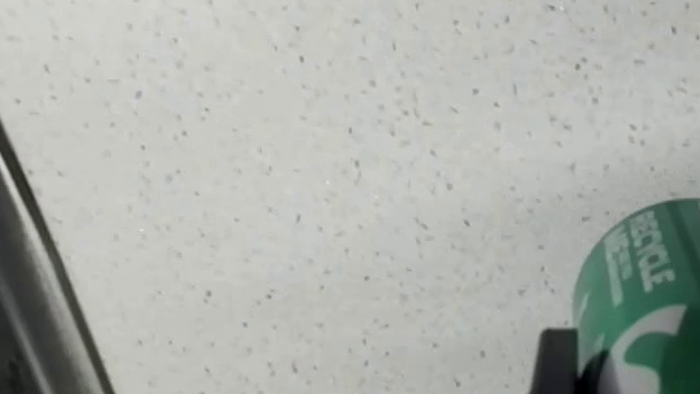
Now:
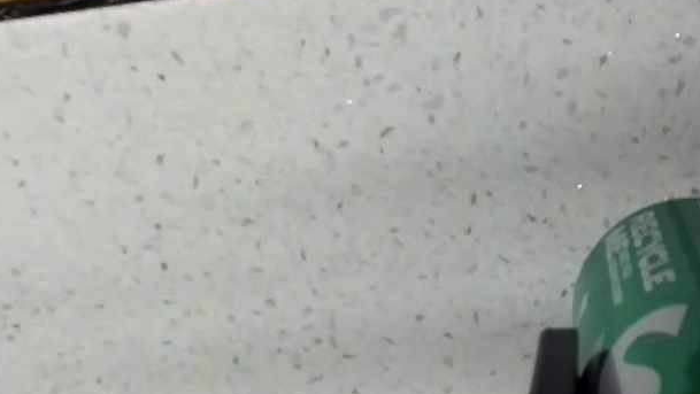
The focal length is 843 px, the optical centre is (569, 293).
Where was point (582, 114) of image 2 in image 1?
out of view
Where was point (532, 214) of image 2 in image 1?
[552, 5]
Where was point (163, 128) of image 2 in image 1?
out of view
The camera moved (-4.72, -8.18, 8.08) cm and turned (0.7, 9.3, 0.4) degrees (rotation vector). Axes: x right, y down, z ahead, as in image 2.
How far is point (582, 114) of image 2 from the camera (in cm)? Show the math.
Match in image 1: out of view, so can't triangulate
Depth by eye ≈ 21.8 cm
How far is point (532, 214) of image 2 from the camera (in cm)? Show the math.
Match in image 1: (552, 5)
Lens distortion: small
With the camera's turn undone = (552, 5) rotated by (-0.7, -9.3, -0.4) degrees = (412, 12)
Shift in y = 12 − 214 = -202 px
Pixels from centre = 12 − 293 = -281 px
Depth = (focal length × move down − pixels from centre × move ahead) ÷ shift = (843 × (-8.18) − (-281) × 8.08) ÷ (-202) = (-6895.74 − (-2270.48)) ÷ (-202) = -4625.26 ÷ (-202) = 22.9 cm
